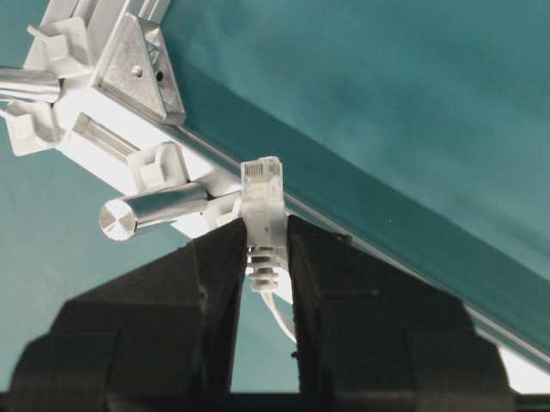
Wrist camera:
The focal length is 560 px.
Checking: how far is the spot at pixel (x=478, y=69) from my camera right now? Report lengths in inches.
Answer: 7.8 in
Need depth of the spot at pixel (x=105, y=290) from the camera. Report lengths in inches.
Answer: 3.5 in
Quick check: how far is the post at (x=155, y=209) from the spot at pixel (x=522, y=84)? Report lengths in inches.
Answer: 5.2 in
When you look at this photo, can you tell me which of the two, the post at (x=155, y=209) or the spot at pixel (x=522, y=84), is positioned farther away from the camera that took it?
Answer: The spot at pixel (x=522, y=84)
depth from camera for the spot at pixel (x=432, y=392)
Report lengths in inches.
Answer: 2.7 in
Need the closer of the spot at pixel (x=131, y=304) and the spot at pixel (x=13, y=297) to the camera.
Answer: The spot at pixel (x=131, y=304)
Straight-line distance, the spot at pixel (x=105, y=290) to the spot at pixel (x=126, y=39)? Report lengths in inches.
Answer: 5.6 in
